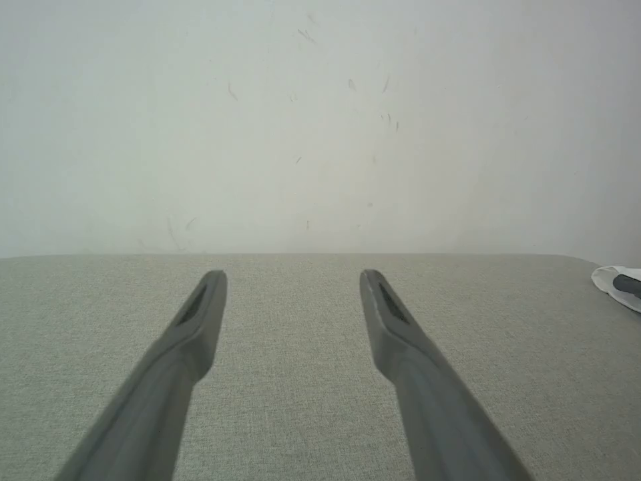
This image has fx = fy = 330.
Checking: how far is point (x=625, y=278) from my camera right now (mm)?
Depth: 461mm.
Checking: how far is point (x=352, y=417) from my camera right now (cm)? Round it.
The camera is 25cm from point (x=352, y=417).
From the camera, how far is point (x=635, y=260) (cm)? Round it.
Looks like 89cm.
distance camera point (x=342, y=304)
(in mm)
Point (x=342, y=304) sits about 376mm away.
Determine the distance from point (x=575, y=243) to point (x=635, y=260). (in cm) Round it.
Around 23cm, point to point.
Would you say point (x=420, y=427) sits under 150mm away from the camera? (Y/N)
Y.
